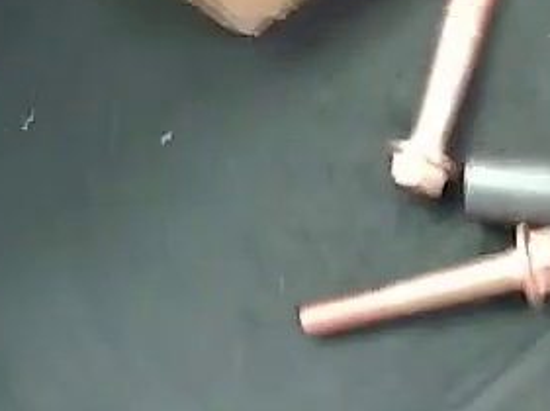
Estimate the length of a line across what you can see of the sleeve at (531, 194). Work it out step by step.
True size ≈ 1.5 cm
Endpoints: (530, 224), (534, 162)
Size in pixels = sqrt((534 - 530)^2 + (224 - 162)^2) = 62 px
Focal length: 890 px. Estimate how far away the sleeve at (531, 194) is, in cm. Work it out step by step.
Distance = focal length * true size / size in pixels = 890 * 1.5 / 62 = 21.5 cm
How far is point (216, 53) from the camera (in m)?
0.255
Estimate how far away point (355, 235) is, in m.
0.245
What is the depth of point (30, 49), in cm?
27.5
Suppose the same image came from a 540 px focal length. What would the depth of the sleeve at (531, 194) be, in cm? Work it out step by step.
Distance = focal length * true size / size in pixels = 540 * 1.5 / 62 = 13.1 cm
